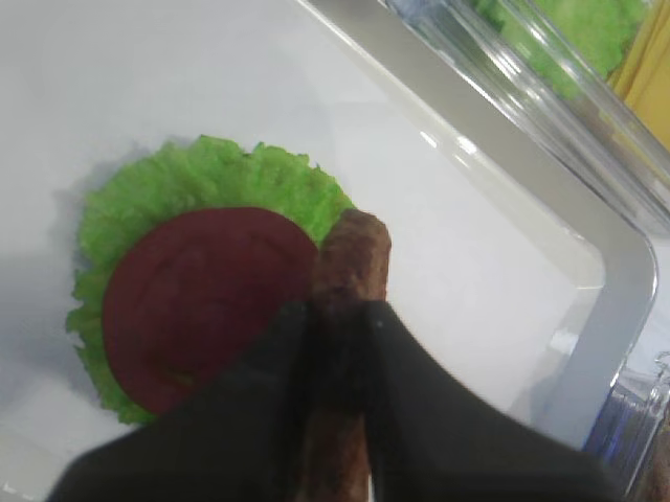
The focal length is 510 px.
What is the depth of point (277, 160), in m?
0.20
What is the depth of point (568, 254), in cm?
28.4
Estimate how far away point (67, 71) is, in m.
0.19
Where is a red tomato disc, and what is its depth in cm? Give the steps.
Location: (201, 287)
Edge pixels: (110, 366), (283, 217)
Apparent size = √((283 − 110)² + (366 − 217)²) = 228 px
Physical size ≈ 7.9 cm
Distance from the camera = focal length × physical size ÷ apparent size = 510 × 7.9 ÷ 228 = 17.7 cm
